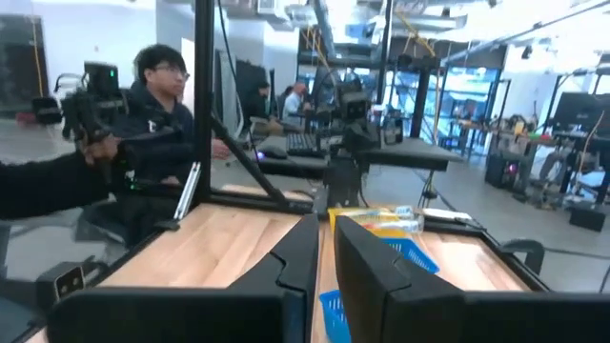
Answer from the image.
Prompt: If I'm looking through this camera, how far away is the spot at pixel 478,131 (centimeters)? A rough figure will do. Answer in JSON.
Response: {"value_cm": 475}

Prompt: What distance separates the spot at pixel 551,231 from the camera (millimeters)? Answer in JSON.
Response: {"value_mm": 3133}

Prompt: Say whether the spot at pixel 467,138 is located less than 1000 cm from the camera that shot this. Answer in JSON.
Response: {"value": true}

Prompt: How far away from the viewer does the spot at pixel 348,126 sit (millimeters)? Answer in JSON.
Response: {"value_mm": 622}

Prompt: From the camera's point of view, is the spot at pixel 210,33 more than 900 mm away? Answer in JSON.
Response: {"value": false}

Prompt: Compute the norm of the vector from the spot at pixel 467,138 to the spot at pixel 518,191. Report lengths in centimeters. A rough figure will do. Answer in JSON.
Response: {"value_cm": 109}

